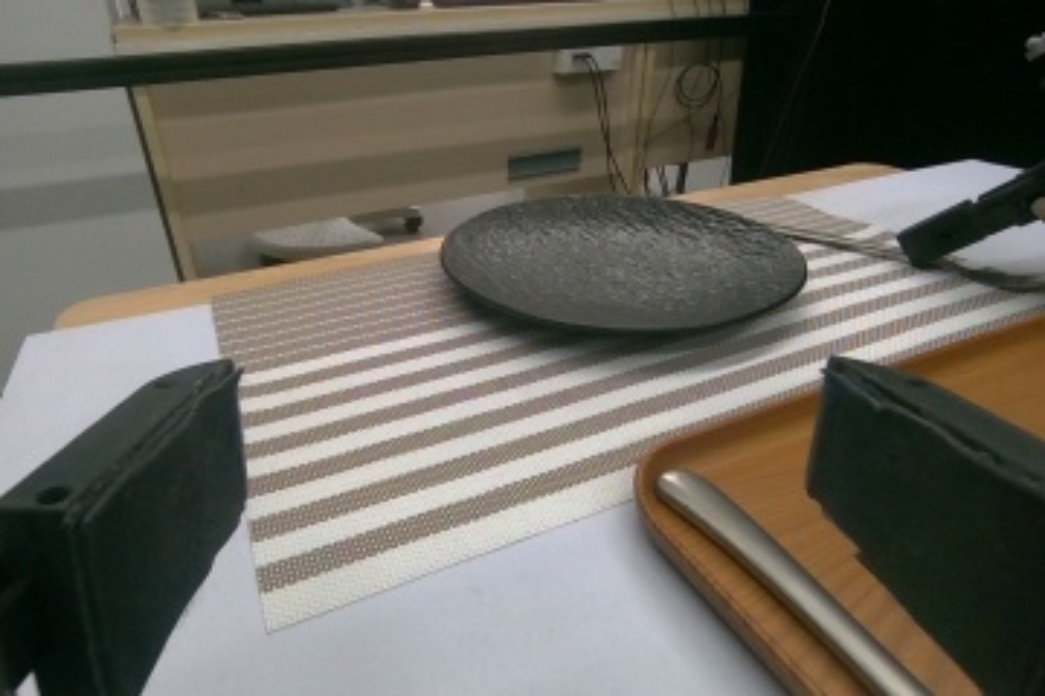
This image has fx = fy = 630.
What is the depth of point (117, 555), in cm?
6.3
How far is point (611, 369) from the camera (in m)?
0.298
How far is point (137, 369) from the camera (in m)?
0.313
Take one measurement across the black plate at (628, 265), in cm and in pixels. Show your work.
Actual span: about 19.7 cm
Opposite edges: (442, 250), (806, 278)
Span in the image = sqrt((806 - 442)^2 + (278 - 250)^2) = 365 px
